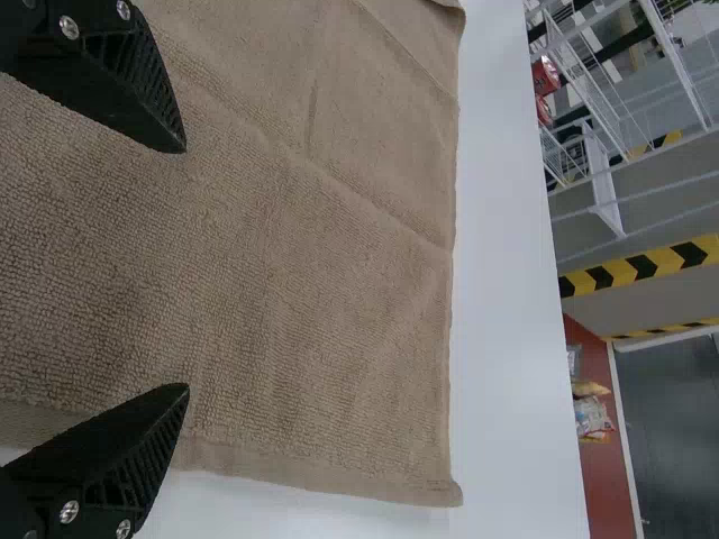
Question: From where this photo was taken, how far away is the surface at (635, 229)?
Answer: The camera is 2075 millimeters from the surface at (635, 229).

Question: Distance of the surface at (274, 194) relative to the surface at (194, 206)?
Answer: Straight line: 52 millimeters.

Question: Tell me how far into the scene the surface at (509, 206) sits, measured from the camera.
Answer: Around 493 millimeters.

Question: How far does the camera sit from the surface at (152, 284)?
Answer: 201 millimeters, roughly.

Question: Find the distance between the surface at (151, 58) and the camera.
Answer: Approximately 128 millimeters.

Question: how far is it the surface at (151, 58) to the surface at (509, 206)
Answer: Close to 428 millimeters.

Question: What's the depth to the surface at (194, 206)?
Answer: The camera is 228 millimeters from the surface at (194, 206).

